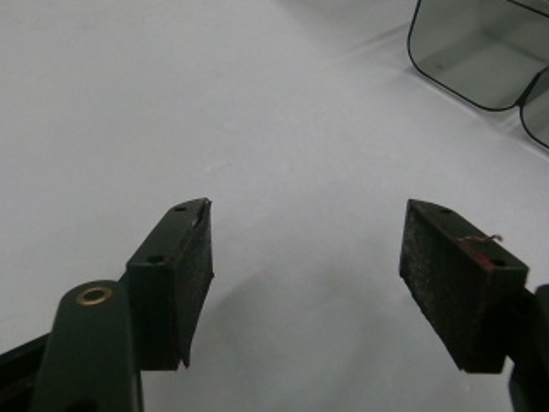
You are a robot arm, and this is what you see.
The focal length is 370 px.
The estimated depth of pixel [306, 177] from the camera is 14.5 cm.
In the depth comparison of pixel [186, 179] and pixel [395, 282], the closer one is pixel [395, 282].
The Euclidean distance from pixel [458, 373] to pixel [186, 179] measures 11.0 cm.
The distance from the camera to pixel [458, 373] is 10.4 cm.
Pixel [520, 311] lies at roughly 6.5 cm from the camera.
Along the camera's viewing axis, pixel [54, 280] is 11.7 cm out.
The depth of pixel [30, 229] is 12.8 cm.
